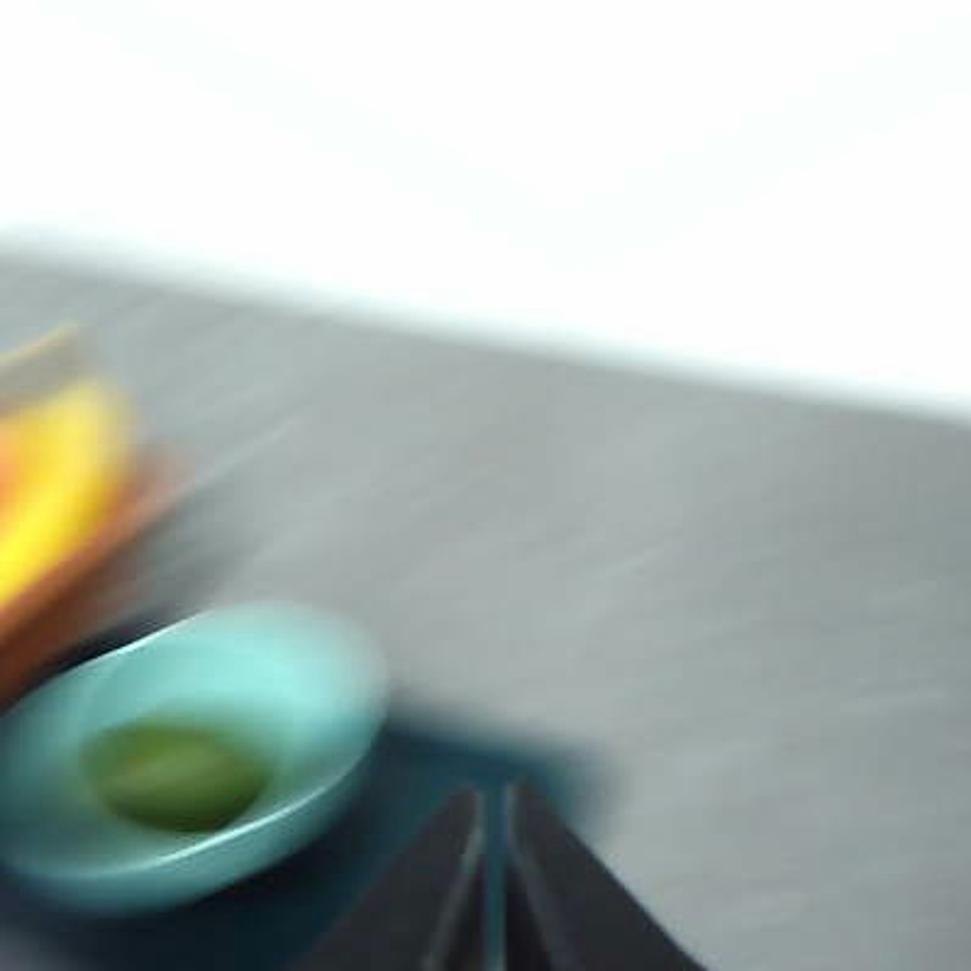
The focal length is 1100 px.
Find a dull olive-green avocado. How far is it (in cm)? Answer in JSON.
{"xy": [189, 779], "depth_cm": 43.7}
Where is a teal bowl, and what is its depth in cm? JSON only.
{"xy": [281, 672], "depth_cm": 46.5}
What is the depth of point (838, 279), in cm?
66.6
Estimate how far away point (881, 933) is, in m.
0.404
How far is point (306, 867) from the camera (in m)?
0.435
